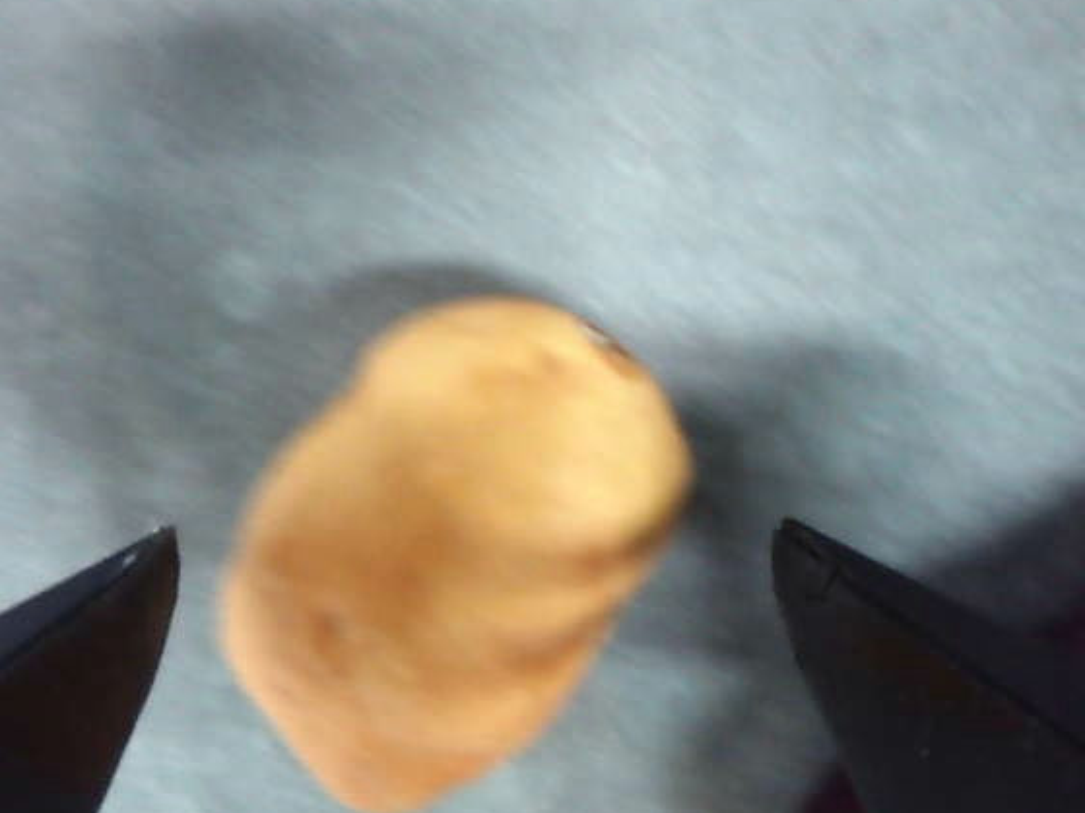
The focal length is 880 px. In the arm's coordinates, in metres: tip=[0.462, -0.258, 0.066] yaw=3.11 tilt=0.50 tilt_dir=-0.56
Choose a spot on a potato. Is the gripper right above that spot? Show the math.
Potato: at (453, 548)
Spot straight below the gripper: (477, 553)
Error right in the picture ≈ -0.003 m
Error up in the picture ≈ 0.001 m
Picture right, in the arm's axes = (cos(yaw), sin(yaw)) = (cos(3.11), sin(3.11)) = (-1.000, 0.032)
Picture up, in the arm's axes = (-sin(yaw), cos(yaw)) = (-0.032, -1.000)
Move = error right × picture right + error up × picture up = -0.003 × (-1.000, 0.032) + 0.001 × (-0.032, -1.000) = (0.003, -0.001) m
Goal = tip + move = (0.462, -0.258) + (0.003, -0.001) = (0.465, -0.259) m
Distance to move = √(0.003² + (-0.001)²) = 0.003 m
Lined up (within 0.02 m)? 0.003 < 0.02, so yes
